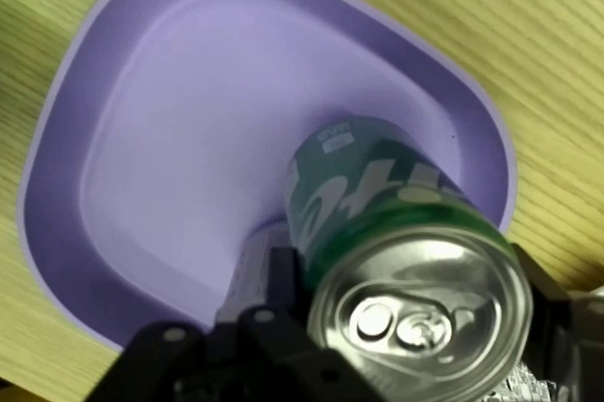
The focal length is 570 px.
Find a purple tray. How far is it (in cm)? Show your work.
Location: (227, 52)
Opposite edges: (19, 195), (441, 55)
Span in pixels = sqrt((441 - 19)^2 + (195 - 55)^2) = 445 px
Real span ≈ 17.4 cm
Depth = focal length * real span / span in pixels = 570 * 17.4 / 445 = 22.3 cm
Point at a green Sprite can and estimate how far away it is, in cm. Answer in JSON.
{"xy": [412, 270], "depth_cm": 13.5}
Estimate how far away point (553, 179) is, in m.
0.25
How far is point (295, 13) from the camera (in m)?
0.22
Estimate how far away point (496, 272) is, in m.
0.13
